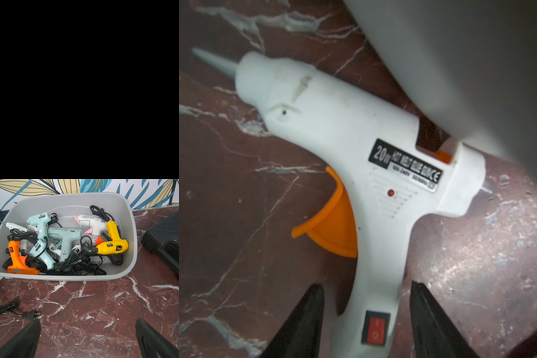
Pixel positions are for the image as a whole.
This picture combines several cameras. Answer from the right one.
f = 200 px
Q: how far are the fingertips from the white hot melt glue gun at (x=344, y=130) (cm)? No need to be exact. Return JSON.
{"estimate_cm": 7}
